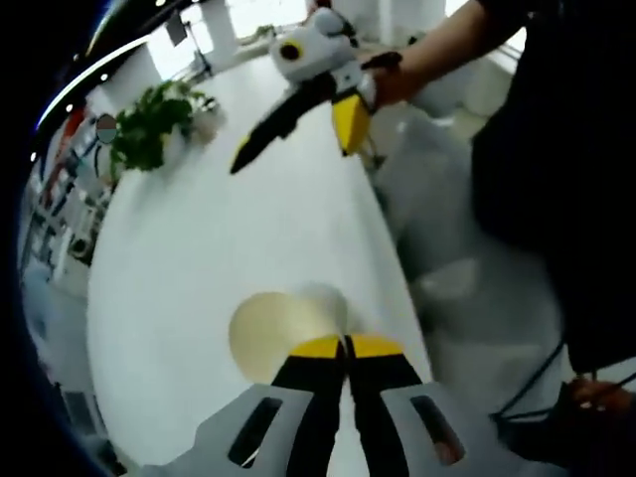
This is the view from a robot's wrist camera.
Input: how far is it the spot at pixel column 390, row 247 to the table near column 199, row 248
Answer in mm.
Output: In the real scene, the spot at pixel column 390, row 247 and the table near column 199, row 248 are separated by 364 mm, point to point.
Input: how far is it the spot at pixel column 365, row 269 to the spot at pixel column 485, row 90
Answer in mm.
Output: In the real scene, the spot at pixel column 365, row 269 and the spot at pixel column 485, row 90 are separated by 1976 mm, point to point.
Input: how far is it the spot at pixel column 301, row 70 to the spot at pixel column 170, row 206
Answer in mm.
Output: In the real scene, the spot at pixel column 301, row 70 and the spot at pixel column 170, row 206 are separated by 507 mm, point to point.
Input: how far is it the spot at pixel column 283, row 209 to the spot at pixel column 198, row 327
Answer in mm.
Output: In the real scene, the spot at pixel column 283, row 209 and the spot at pixel column 198, row 327 are separated by 271 mm, point to point.
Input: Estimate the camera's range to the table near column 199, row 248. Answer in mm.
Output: Relative to the camera, the table near column 199, row 248 sits at a depth of 359 mm.
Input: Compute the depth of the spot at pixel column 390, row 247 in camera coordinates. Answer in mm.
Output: From where the picture was taken, the spot at pixel column 390, row 247 is about 321 mm away.
